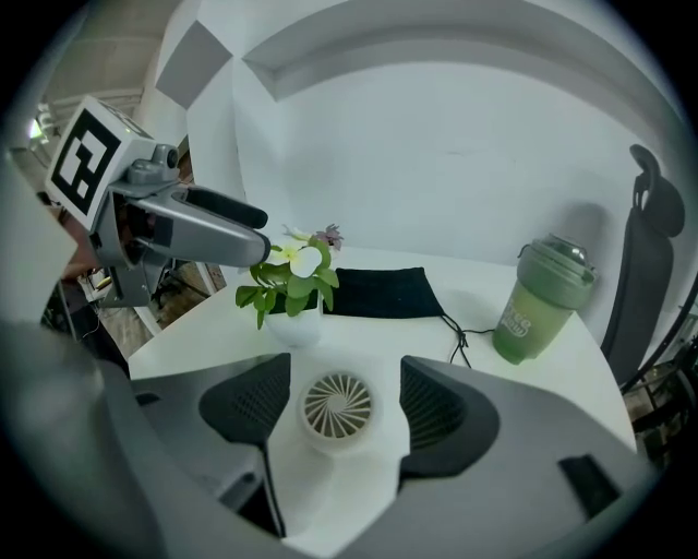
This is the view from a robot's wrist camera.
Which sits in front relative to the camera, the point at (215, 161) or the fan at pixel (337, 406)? The fan at pixel (337, 406)
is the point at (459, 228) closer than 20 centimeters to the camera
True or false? False
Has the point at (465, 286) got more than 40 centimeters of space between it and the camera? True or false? False
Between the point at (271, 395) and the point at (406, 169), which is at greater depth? The point at (406, 169)
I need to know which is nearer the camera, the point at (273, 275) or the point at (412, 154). The point at (273, 275)
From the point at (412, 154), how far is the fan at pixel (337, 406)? 55.0 centimeters
